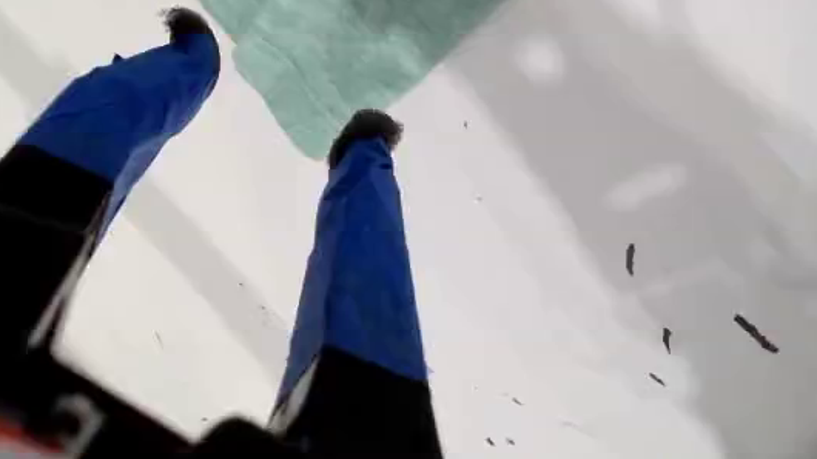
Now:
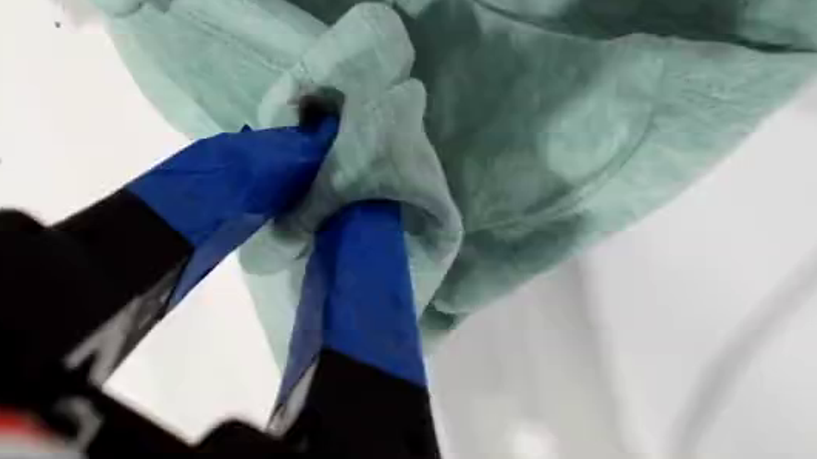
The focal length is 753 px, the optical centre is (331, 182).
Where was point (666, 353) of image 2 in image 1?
out of view
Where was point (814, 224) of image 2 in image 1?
out of view
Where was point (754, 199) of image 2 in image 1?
out of view
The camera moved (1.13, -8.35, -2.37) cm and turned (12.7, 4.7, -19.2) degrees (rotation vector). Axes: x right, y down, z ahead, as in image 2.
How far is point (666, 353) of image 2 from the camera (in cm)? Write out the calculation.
Same point in image 1: out of view, so can't triangulate
Depth ≈ 21.3 cm
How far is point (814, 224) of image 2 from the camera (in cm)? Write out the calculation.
Same point in image 1: out of view, so can't triangulate
Depth ≈ 19.2 cm
